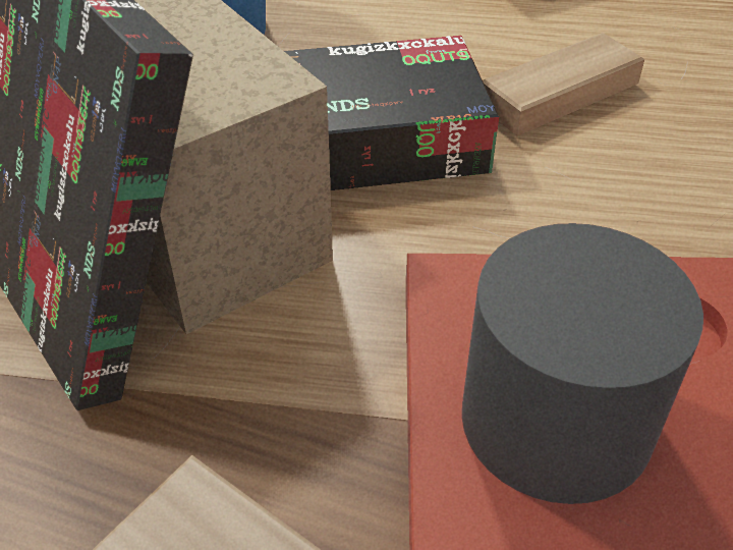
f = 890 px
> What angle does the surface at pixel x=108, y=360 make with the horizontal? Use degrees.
90
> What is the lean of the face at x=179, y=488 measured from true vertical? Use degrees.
90
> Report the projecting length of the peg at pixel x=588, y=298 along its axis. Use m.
0.049
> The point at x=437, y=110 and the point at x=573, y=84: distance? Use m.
0.071
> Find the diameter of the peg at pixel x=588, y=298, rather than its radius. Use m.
0.053
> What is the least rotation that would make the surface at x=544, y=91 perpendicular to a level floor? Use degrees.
89
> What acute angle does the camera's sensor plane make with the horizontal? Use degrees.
44
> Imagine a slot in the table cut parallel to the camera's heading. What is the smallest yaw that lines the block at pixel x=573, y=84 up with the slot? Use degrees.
57
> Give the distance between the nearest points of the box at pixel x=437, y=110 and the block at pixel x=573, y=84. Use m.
0.006
